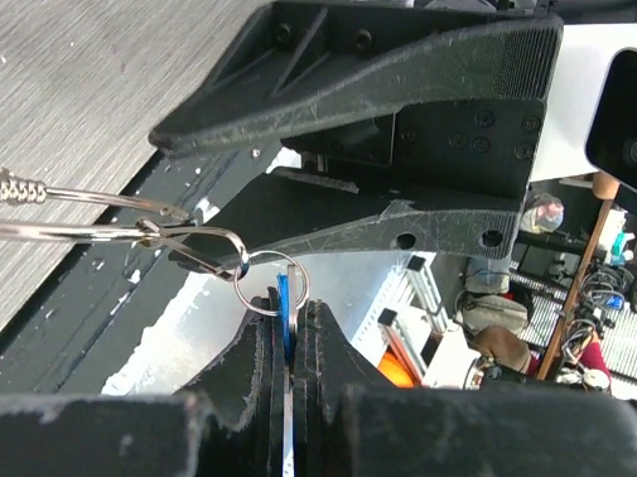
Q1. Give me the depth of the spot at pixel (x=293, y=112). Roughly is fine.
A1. 14 cm.

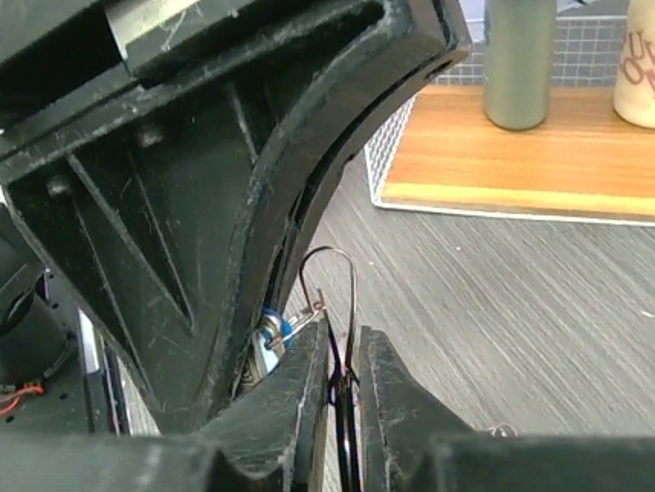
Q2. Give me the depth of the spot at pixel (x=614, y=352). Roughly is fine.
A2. 39 cm.

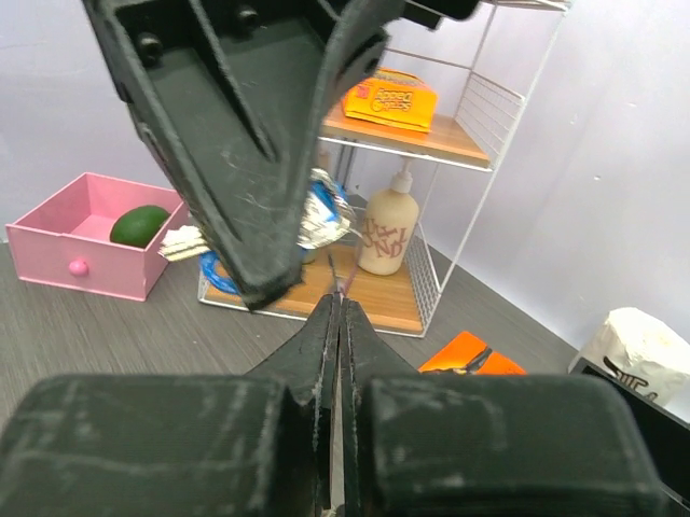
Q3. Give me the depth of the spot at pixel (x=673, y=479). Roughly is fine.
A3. 45 cm.

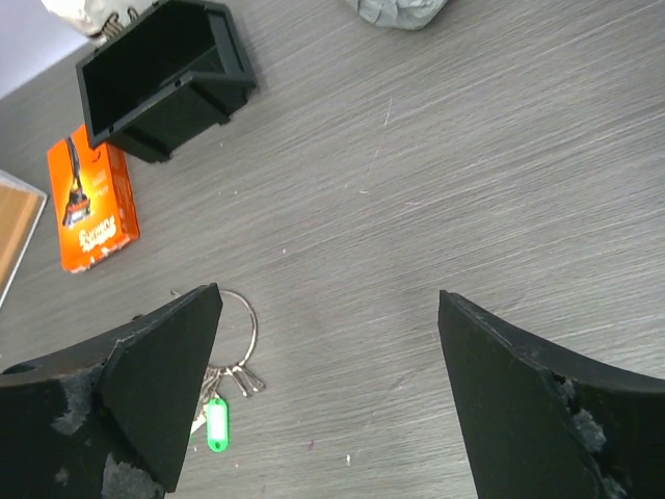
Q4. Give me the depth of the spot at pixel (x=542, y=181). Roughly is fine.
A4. 32 cm.

